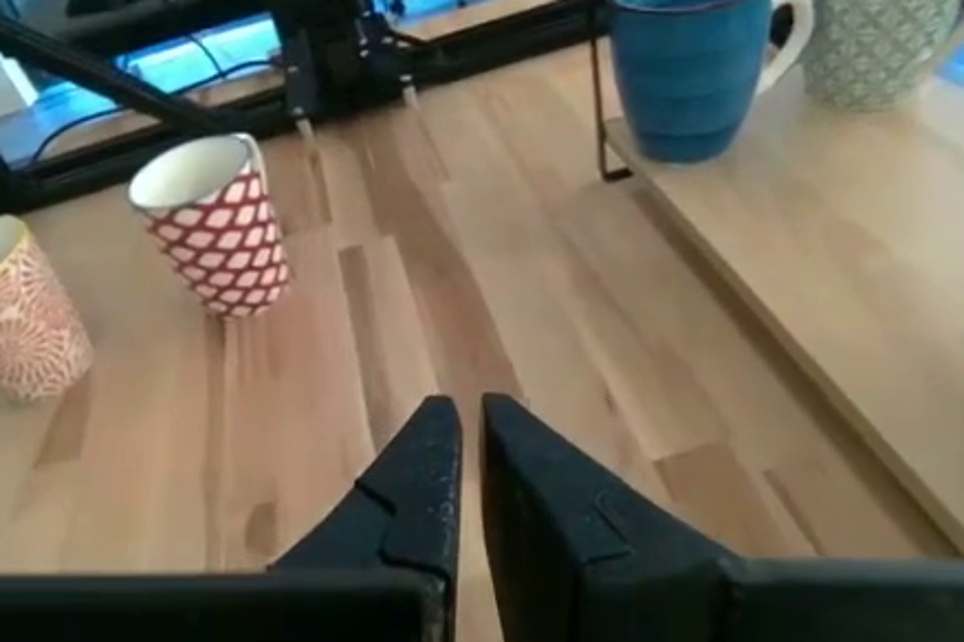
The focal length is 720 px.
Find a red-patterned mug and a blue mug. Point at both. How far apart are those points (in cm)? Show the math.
Red-patterned mug: at (229, 264), depth: about 46.8 cm
Blue mug: at (670, 51), depth: about 38.3 cm
Gap in the image plane: about 27.9 cm
Depth gap = 46.8 - 38.3 = 8.5 cm
Total distance = sqrt(gap in the image plane^2 + depth gap^2) = sqrt(27.9^2 + 8.5^2) = 29.2 cm
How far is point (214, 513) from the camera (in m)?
0.39
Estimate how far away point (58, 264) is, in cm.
62.2
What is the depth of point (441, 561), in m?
0.06
